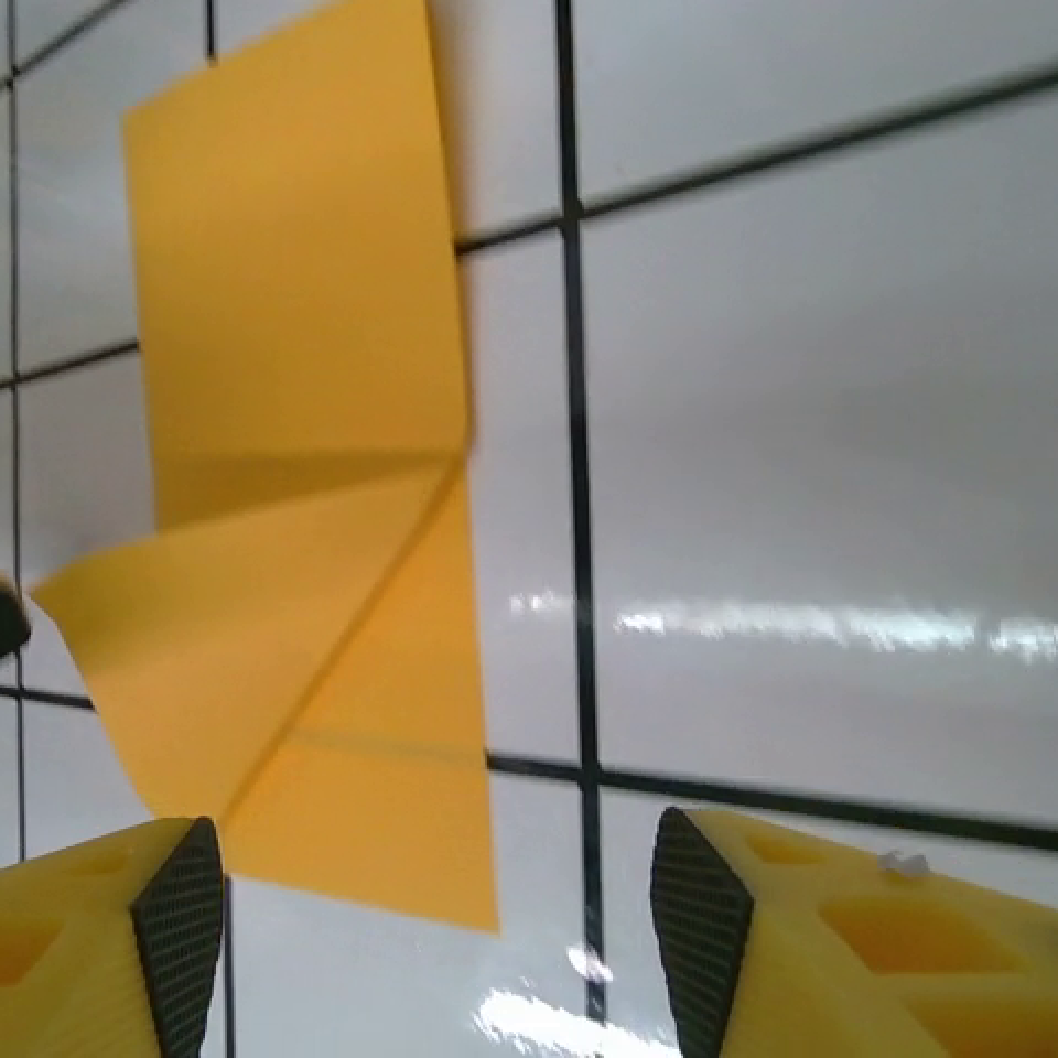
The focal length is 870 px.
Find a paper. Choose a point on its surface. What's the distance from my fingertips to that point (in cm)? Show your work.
Where the fingertips would meet: at (437, 859), depth ≈ 9.3 cm
Paper: at (274, 651), depth ≈ 19.9 cm
Forward = object depth − fingertip depth = 19.9 − 9.3 = 10.6 cm
Right of the fingertips ≈ -3.5 cm
Down from the fingertips ≈ -0.9 cm
Straight-line distance = √(forward² + right² + down²) = √(10.6² + (-3.5)² + (-0.9)²) = 11.2 cm
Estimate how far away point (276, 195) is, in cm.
20.4
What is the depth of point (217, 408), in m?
0.216
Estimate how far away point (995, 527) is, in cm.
11.8
